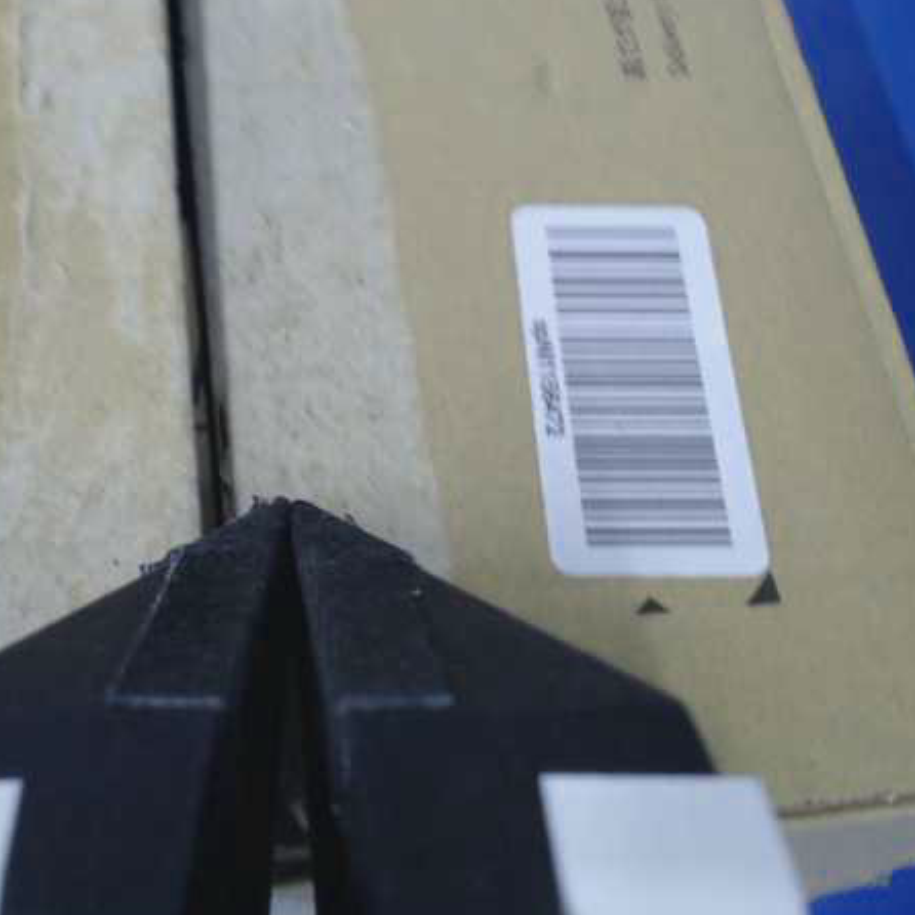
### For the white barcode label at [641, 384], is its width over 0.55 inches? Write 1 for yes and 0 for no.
1

